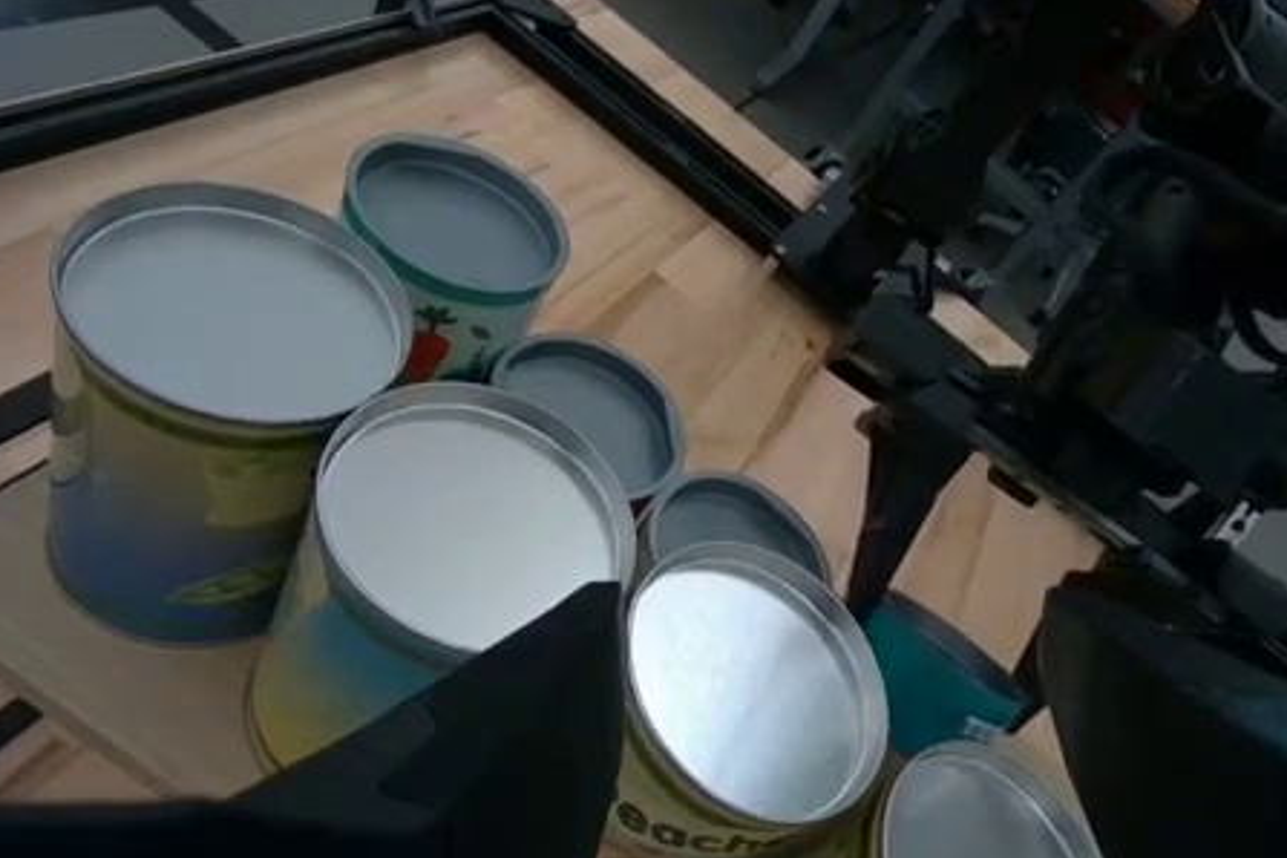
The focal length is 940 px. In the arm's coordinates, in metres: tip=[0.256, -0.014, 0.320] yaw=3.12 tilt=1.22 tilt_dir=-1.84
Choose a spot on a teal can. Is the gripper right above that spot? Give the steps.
Teal can: at (940, 675)
Going straight down, the gripper lands: below the picture
Offset right in the picture ~ 0.142 m
Offset up in the picture ~ 0.114 m
Picture right, in the arm's axes = (cos(yaw), sin(yaw)) = (cos(3.12), sin(3.12)) = (-1.000, 0.022)
Picture up, in the arm's axes = (-sin(yaw), cos(yaw)) = (-0.022, -1.000)
Move = offset right * picture right + offset up * picture up = 0.142 * (-1.000, 0.022) + 0.114 * (-0.022, -1.000) = (-0.145, -0.111) m
Goal = tip + move = (0.256, -0.014) + (-0.145, -0.111) = (0.111, -0.125) m
Distance to move = sqrt((-0.145)**2 + (-0.111)**2) = 0.183 m
Lined up (within 0.02 m)? 0.183 >= 0.02, so no
